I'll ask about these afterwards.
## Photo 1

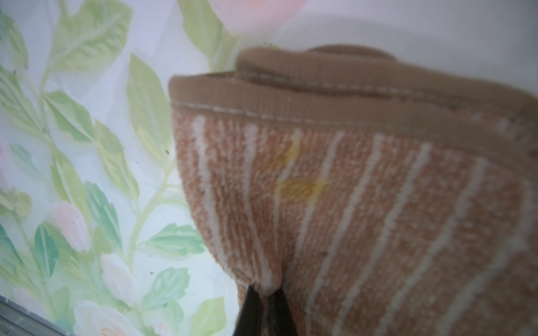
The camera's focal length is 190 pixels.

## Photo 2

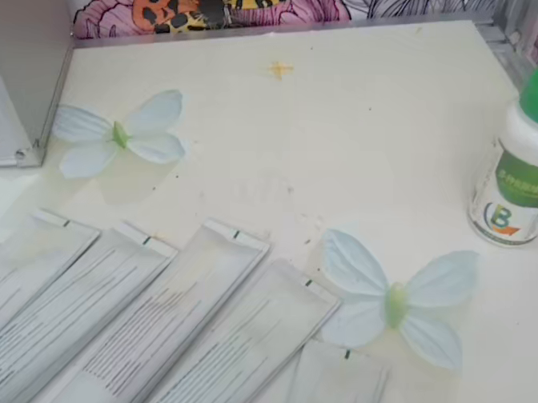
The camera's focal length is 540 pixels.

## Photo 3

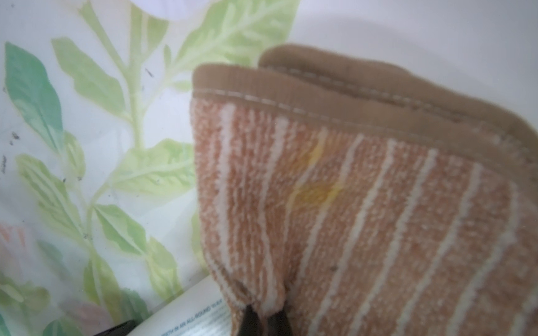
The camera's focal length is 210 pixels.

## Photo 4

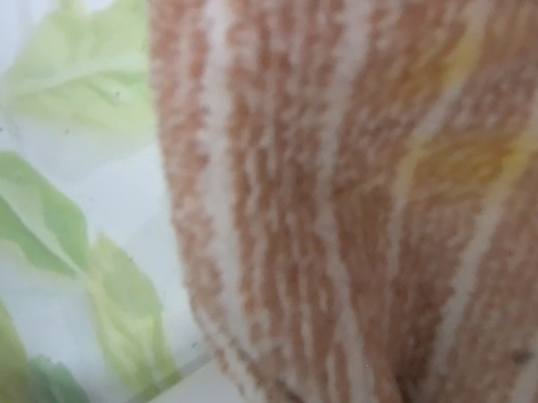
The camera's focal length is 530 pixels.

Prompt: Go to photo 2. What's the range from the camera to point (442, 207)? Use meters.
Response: 0.414 metres.

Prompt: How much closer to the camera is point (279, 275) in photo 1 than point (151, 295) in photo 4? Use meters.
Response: 0.054 metres.

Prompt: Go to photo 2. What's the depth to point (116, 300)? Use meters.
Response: 0.334 metres.

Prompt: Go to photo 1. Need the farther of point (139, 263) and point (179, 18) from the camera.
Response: Point (139, 263).

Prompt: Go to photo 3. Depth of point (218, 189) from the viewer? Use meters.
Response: 0.080 metres.

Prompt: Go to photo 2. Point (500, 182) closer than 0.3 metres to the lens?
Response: No.

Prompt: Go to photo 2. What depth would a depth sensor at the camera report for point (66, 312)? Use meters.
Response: 0.322 metres.

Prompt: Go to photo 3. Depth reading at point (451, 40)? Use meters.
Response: 0.081 metres.

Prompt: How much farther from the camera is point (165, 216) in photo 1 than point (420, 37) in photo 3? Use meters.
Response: 0.036 metres.

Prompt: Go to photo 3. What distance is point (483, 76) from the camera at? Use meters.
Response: 0.081 metres.

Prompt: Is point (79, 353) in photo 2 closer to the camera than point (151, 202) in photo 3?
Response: No.

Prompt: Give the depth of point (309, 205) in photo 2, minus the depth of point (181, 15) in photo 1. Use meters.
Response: 0.327 metres.

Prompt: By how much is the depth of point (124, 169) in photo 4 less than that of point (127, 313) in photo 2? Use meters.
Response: 0.204 metres.

